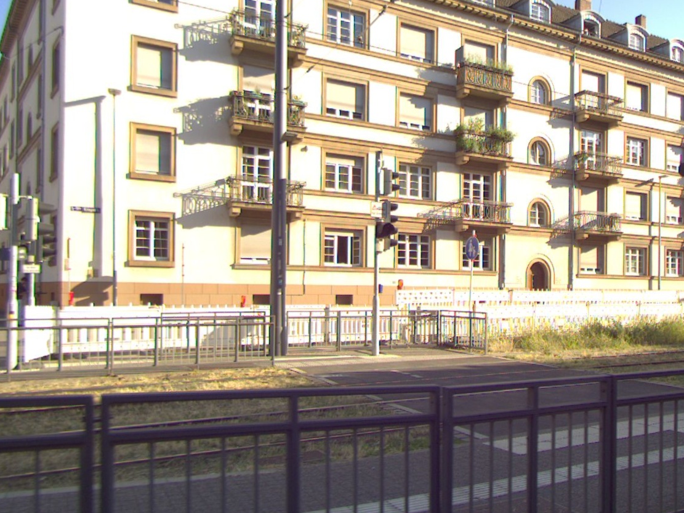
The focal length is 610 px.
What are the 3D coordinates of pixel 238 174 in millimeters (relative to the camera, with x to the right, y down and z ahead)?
(-3986, -3090, 24765)

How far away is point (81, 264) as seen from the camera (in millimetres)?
23308

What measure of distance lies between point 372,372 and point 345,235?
1736cm

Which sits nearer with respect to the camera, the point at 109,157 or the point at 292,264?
the point at 109,157

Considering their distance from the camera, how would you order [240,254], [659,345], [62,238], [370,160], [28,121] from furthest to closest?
[28,121], [370,160], [240,254], [62,238], [659,345]

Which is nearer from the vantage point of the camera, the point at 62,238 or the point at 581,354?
the point at 581,354

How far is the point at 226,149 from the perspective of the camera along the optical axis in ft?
83.3

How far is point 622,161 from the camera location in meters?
34.0

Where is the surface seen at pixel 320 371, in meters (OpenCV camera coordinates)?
(-0.35, 1.89, 10.41)

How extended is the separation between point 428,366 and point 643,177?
2941 cm

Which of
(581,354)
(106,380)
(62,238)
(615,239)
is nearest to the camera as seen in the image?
(106,380)

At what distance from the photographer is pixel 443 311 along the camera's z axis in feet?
51.8

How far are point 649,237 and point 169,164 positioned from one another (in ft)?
89.8

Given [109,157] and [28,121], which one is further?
[28,121]

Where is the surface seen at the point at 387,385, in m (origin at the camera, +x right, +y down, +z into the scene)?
(0.68, 1.84, 8.93)

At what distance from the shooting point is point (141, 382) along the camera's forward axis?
9703 mm

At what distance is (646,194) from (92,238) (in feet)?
97.8

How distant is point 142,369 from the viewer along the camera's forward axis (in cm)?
1097

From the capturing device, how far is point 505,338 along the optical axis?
1563 cm

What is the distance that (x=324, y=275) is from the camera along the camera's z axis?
2682 cm

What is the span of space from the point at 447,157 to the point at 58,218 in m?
16.7

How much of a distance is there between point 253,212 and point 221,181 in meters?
1.70

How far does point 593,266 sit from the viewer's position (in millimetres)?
33371
